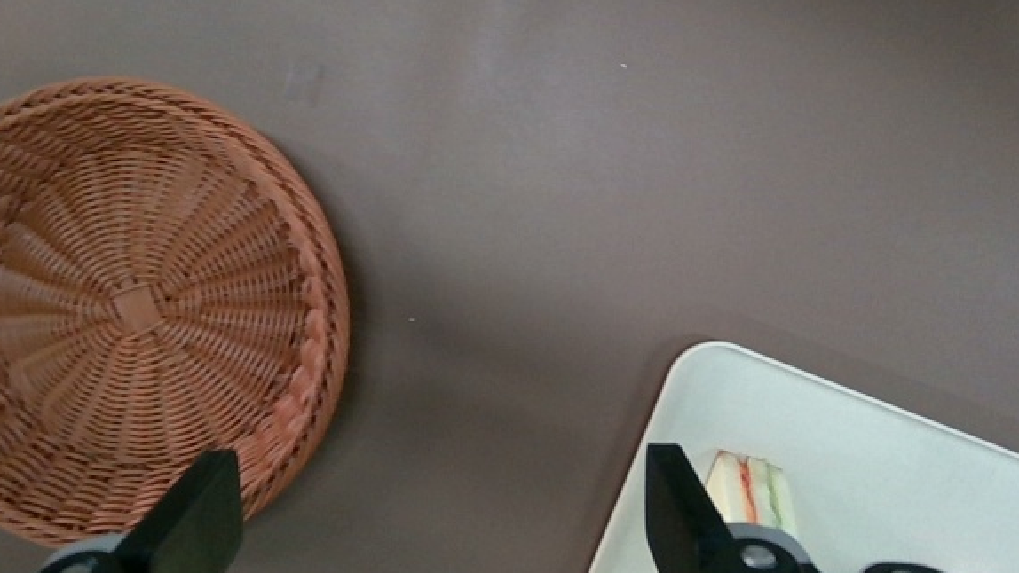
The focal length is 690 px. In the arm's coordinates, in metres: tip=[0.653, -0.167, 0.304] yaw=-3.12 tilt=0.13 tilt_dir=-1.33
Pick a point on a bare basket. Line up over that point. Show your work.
Bare basket: at (114, 304)
Spot straight below the gripper: (482, 263)
Error right in the picture: about -0.247 m
Error up in the picture: about -0.024 m
Picture right, in the arm's axes = (cos(yaw), sin(yaw)) = (cos(-3.12), sin(-3.12)) = (-1.000, -0.022)
Picture up, in the arm's axes = (-sin(yaw), cos(yaw)) = (0.022, -1.000)
Move = error right * picture right + error up * picture up = -0.247 * (-1.000, -0.022) + (-0.024) * (0.022, -1.000) = (0.246, 0.029) m
Goal = tip + move = (0.653, -0.167) + (0.246, 0.029) = (0.899, -0.138) m
Distance to move = sqrt(0.246^2 + 0.029^2) = 0.248 m
Already lined up (within 0.02 m)? 0.248 >= 0.02, so no
